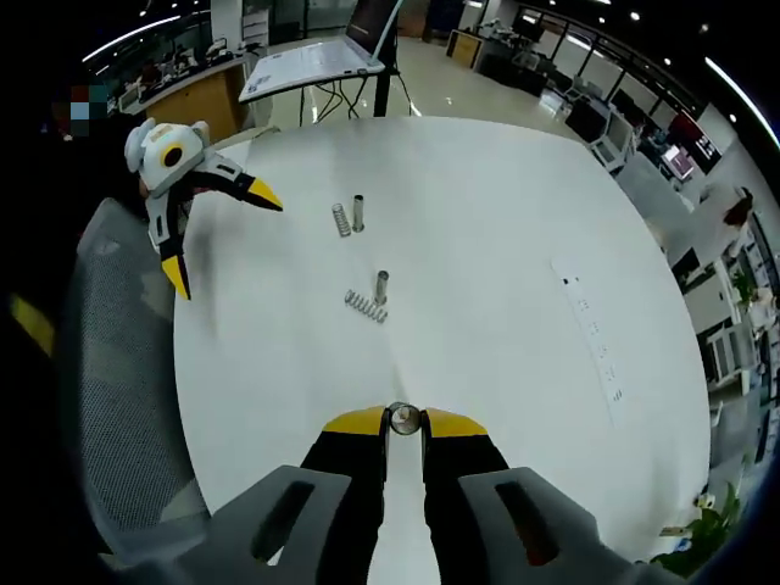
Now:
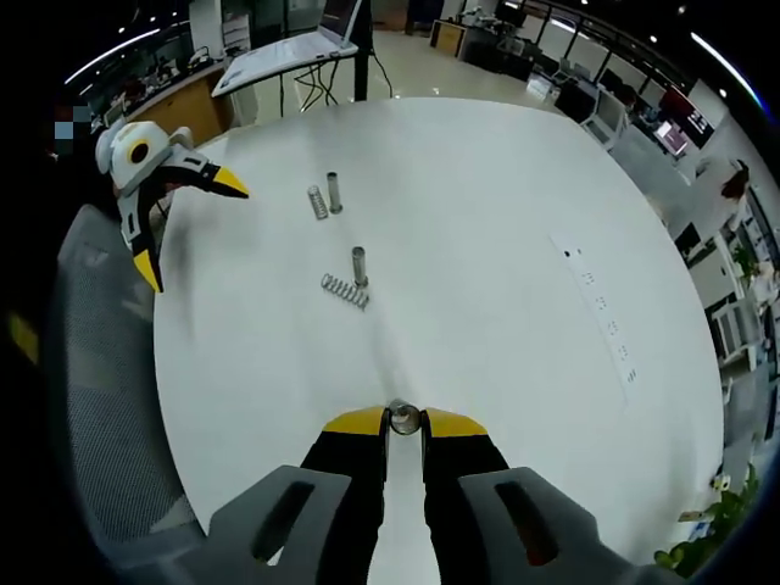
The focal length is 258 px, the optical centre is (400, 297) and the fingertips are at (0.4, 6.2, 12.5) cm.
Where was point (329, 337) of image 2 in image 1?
[349, 347]
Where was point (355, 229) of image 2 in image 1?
[374, 247]
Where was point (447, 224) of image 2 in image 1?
[459, 248]
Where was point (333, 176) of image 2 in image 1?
[359, 198]
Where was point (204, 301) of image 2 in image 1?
[227, 306]
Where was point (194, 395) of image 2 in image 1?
[213, 395]
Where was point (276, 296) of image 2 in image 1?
[299, 307]
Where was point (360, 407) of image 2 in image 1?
[361, 408]
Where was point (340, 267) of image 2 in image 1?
[361, 284]
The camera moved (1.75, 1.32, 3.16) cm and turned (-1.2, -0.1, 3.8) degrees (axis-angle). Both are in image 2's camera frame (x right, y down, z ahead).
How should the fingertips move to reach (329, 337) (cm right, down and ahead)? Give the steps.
In image 1: (349, 347)
Lens distortion: small
Without the rotation = (349, 347) rotated by (1.2, 0.1, -3.8) degrees = (353, 345)
Parallax in x = 353 - 329 = 24 px
Pixels from centre = 353 - 400 = -47 px
Depth = (focal length * move right - pixels from centre * move ahead) / parallax = (258 * 1.75 - (-47) * 3.16) / 24 = (451.5 - (-148.52)) / 24 = 600.02 / 24 = 25.0 cm
Right of the camera ≈ -7.1 cm
Down from the camera ≈ 4.0 cm
Offset = (right, down, depth) - fingertips = (-7.1, 4.0, 25.0) - (0.4, 6.2, 12.5) = (-7.5, -2.2, 12.5) cm
Would closing now pinch that exact spot? no
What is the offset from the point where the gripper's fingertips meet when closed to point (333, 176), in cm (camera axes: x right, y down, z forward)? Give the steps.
In image 1: (359, 198)
Lens distortion: too large to triangulate
Estimated depth ≈ 25.8 cm
Right of the camera ≈ -7.5 cm
Down from the camera ≈ -13.5 cm
Offset = (right, down, depth) - fingertips = (-7.5, -13.5, 25.8) - (0.4, 6.2, 12.5) = (-7.9, -19.7, 13.3) cm
Would closing now pinch that exact spot? no
